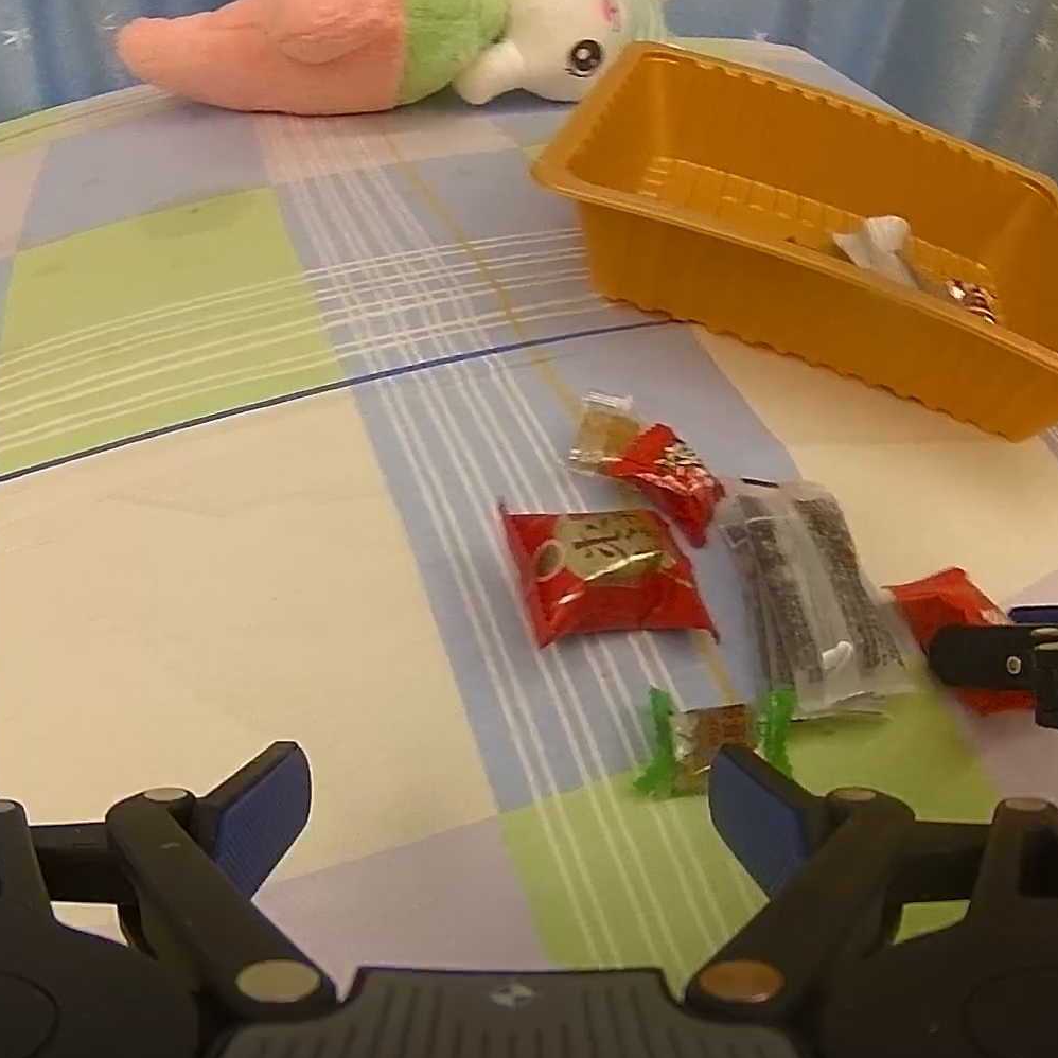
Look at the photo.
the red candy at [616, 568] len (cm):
5.0
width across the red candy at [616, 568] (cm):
3.5
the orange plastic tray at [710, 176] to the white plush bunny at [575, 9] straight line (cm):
14.8
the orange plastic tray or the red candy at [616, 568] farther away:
orange plastic tray
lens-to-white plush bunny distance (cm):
41.5
